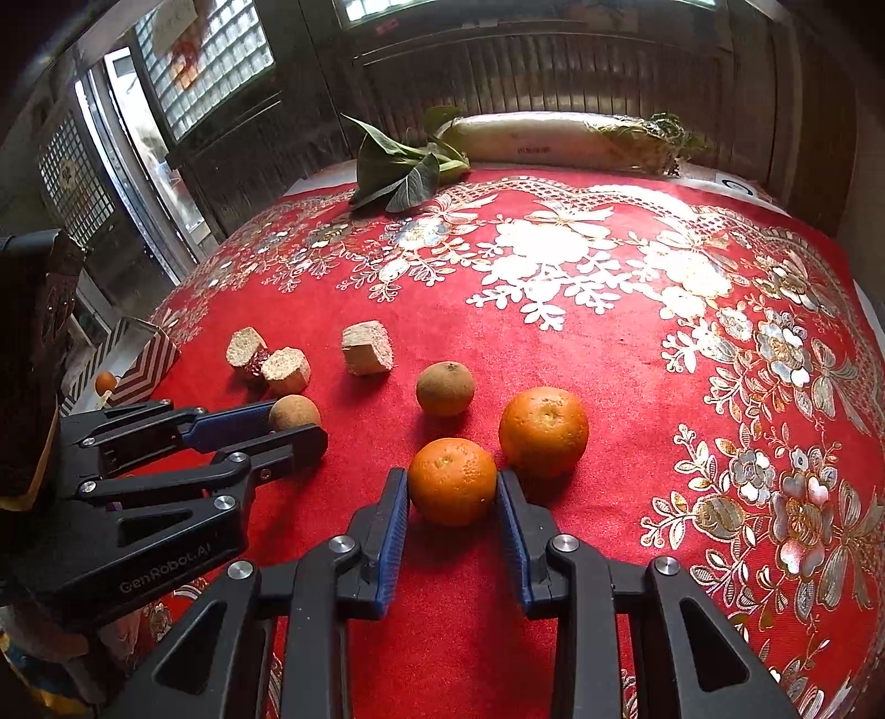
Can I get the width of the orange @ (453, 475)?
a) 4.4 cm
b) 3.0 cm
b
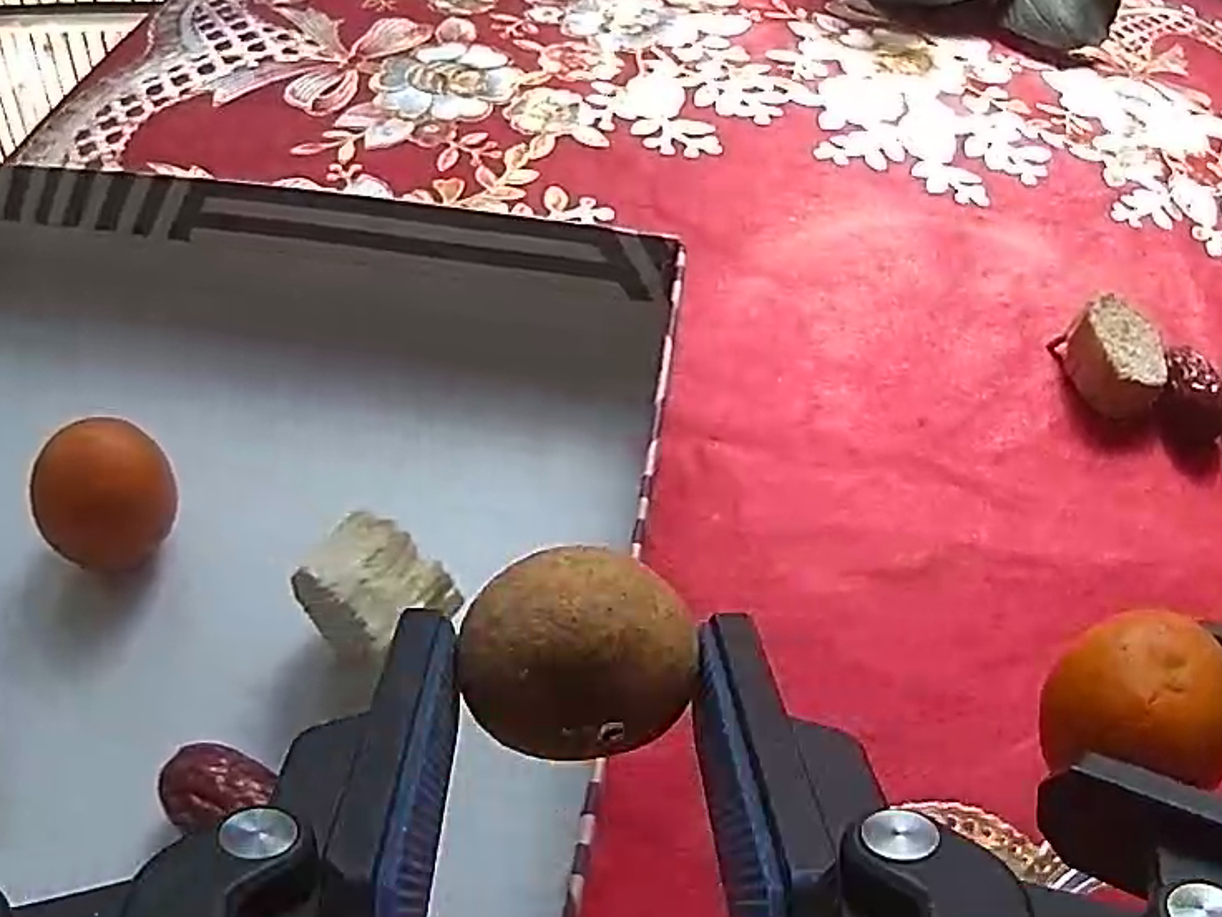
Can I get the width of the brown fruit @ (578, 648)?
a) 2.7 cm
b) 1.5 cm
a
